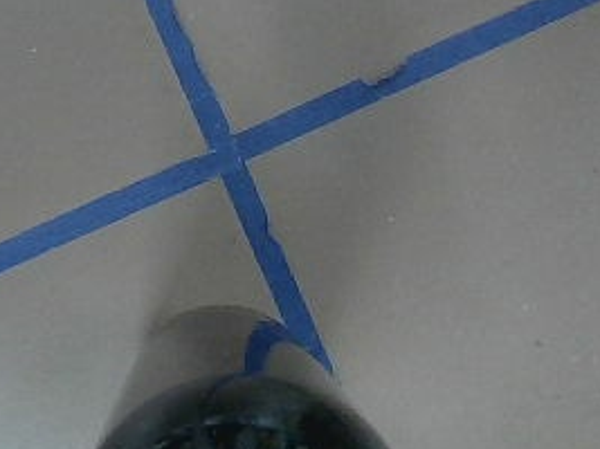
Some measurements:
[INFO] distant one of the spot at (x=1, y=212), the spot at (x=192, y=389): The spot at (x=1, y=212)
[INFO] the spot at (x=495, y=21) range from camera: 380mm
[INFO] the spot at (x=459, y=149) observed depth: 379mm
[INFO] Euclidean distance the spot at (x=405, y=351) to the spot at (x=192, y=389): 176mm
